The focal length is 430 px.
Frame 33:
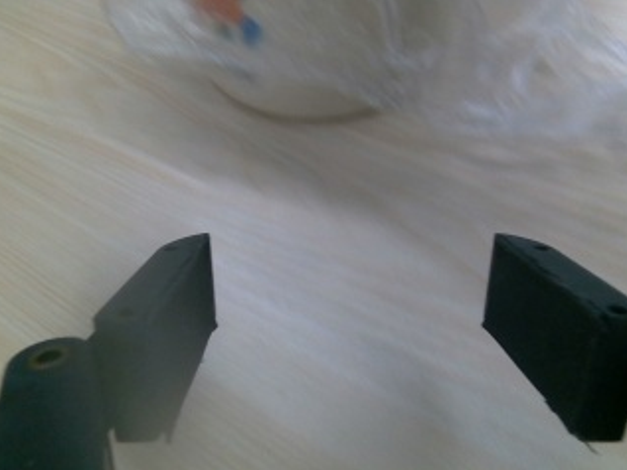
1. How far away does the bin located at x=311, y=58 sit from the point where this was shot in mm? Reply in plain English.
The distance from the camera to the bin located at x=311, y=58 is 157 mm.
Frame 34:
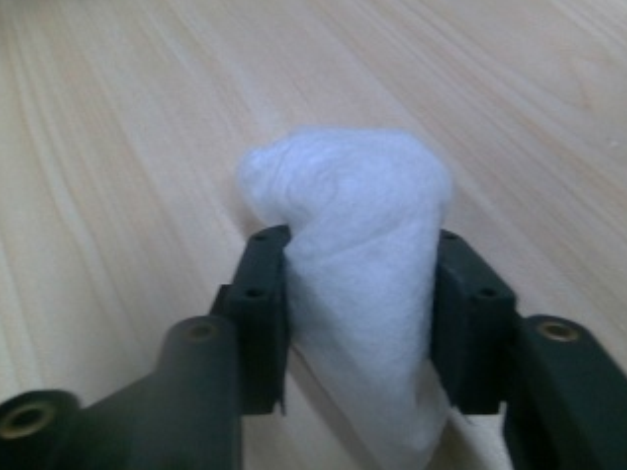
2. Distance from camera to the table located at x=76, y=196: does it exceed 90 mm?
Yes
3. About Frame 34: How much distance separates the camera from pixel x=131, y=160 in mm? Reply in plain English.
The z-distance from the camera to pixel x=131, y=160 is 138 mm.
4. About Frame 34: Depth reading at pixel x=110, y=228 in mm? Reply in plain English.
The depth at pixel x=110, y=228 is 127 mm.
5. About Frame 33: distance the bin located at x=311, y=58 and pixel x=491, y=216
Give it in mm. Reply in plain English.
As the crow flies, the bin located at x=311, y=58 to pixel x=491, y=216 is 95 mm.
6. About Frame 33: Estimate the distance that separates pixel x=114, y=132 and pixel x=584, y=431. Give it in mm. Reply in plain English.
A straight line from pixel x=114, y=132 to pixel x=584, y=431 would be 216 mm long.
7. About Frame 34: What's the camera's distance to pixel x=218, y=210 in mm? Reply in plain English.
Seen from the camera, pixel x=218, y=210 lies at a depth of 128 mm.
